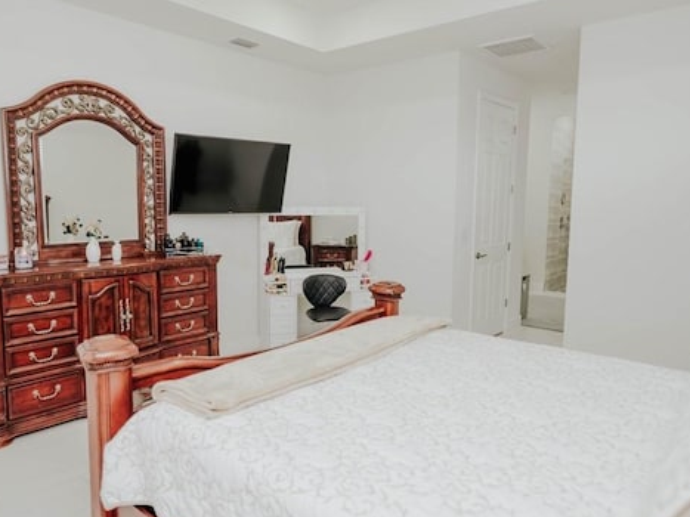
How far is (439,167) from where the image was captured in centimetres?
460

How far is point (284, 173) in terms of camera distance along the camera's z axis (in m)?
4.66

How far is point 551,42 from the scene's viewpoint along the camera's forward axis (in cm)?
424

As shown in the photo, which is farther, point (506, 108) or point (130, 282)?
point (506, 108)

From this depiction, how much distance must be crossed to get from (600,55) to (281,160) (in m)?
2.55

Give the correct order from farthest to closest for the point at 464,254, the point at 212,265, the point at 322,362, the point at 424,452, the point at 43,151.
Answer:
the point at 464,254
the point at 212,265
the point at 43,151
the point at 322,362
the point at 424,452

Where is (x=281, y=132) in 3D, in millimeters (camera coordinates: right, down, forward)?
(-591, -1163, 4814)

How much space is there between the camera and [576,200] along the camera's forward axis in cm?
404

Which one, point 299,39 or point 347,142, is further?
point 347,142

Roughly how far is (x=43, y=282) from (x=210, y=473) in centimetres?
204

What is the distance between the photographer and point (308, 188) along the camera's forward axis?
5.16 metres

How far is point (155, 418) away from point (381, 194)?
12.0ft

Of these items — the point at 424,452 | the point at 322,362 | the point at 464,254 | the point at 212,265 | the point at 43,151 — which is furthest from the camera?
the point at 464,254

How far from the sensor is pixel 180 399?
1.63 meters

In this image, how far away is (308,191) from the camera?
5.16 metres

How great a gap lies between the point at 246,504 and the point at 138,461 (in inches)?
20.4

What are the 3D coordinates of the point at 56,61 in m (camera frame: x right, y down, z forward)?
(-1.85, -1.26, 3.25)

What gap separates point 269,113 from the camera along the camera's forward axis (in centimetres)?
469

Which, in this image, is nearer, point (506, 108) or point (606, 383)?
point (606, 383)

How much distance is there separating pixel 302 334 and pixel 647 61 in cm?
329

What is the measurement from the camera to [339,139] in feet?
17.2

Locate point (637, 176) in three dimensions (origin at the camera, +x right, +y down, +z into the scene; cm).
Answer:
(201, -57, 378)

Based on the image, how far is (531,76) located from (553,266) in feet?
9.99
